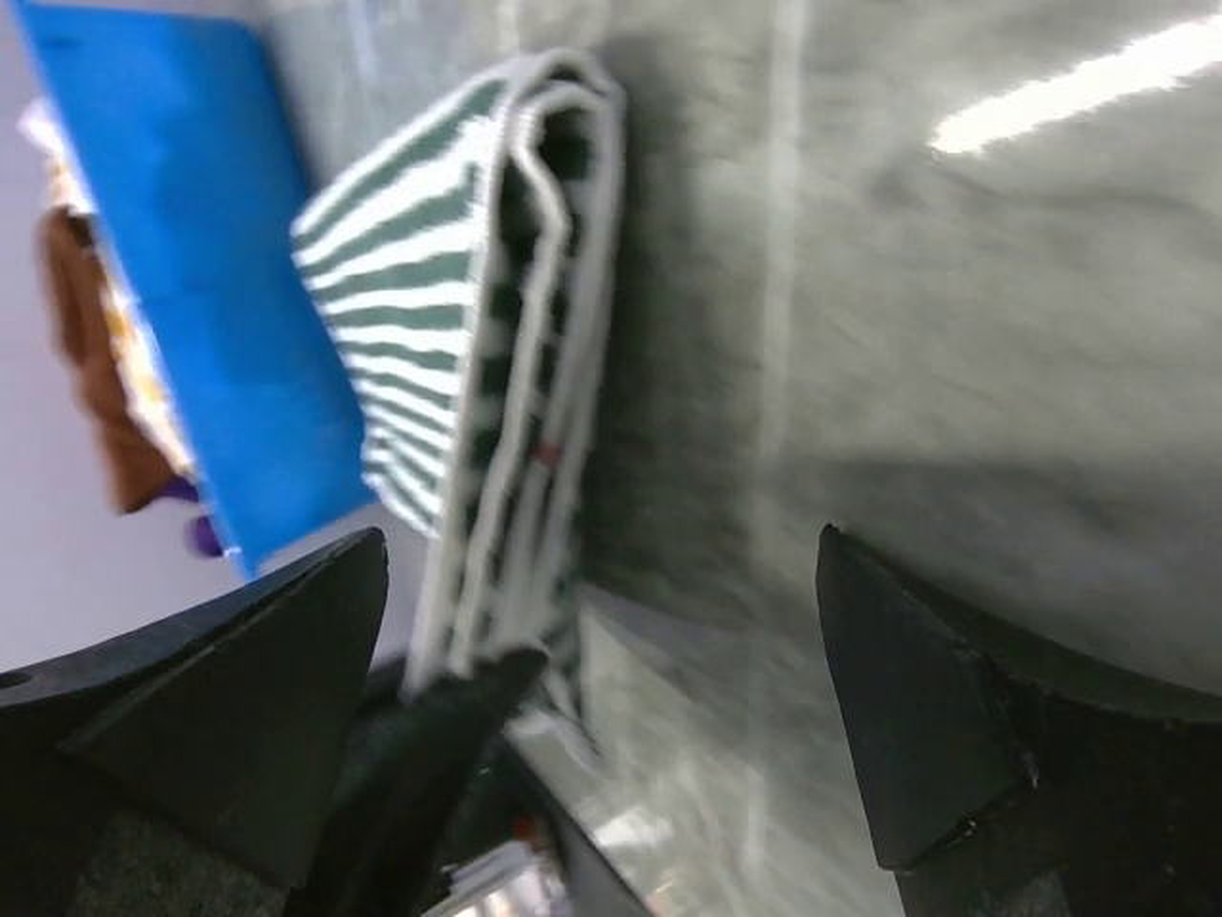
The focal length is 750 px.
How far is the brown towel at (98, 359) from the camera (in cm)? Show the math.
Actual span ≈ 22.3 cm
Opposite edges: (49, 213), (147, 502)
Span in the image = sqrt((147 - 49)^2 + (502 - 213)^2) = 305 px
Distance = focal length * actual span / span in the image = 750 * 22.3 / 305 = 54.8 cm
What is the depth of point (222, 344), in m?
0.48
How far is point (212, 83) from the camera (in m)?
0.47
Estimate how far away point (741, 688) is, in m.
0.20
